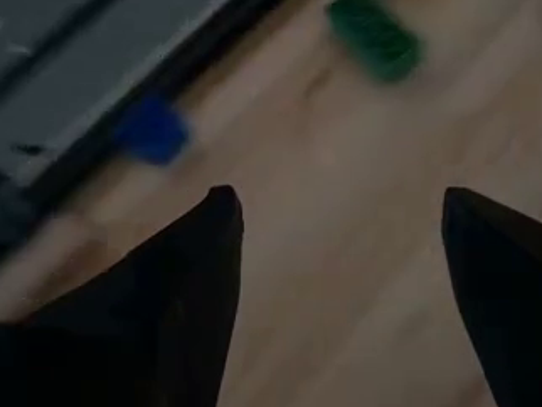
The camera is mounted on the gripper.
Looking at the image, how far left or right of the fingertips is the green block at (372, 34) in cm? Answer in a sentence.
Taken left-right from the claw, the green block at (372, 34) is located 3.4 cm right.
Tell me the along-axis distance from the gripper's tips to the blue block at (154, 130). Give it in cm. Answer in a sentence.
In the gripper's forward direction, the gap from the tips to the blue block at (154, 130) measures 21.1 cm.
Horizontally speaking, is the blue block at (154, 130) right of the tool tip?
no
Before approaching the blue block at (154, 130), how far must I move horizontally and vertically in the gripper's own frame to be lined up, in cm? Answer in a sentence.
In gripper coordinates, pointing the fingers straight at the blue block at (154, 130) calls for a shift of 9.9 cm left and 6.1 cm down.
